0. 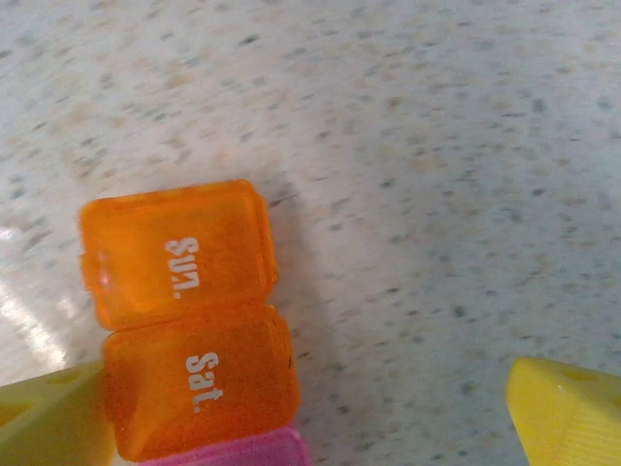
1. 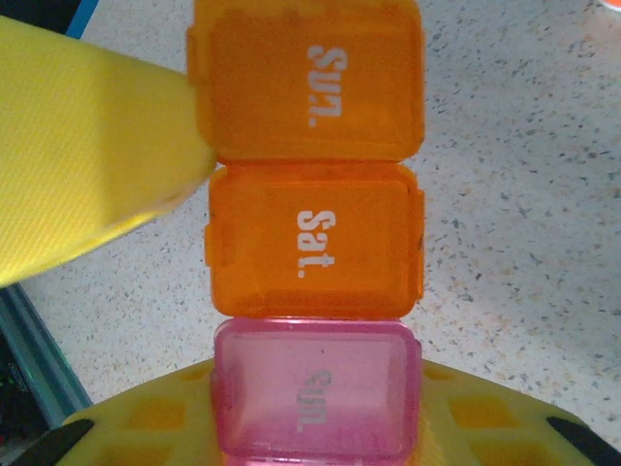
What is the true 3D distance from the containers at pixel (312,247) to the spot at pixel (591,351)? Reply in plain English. The Euclidean distance from the containers at pixel (312,247) to the spot at pixel (591,351) measures 15.6 cm.
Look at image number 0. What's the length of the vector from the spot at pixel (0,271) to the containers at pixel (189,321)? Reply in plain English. A string stretched from the spot at pixel (0,271) to the containers at pixel (189,321) would measure 5.4 cm.
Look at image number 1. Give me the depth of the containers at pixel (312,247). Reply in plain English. The z-distance from the camera to the containers at pixel (312,247) is 6.9 cm.
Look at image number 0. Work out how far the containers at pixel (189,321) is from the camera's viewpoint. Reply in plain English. The depth of the containers at pixel (189,321) is 8.9 cm.
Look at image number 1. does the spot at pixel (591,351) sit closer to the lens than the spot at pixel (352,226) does No
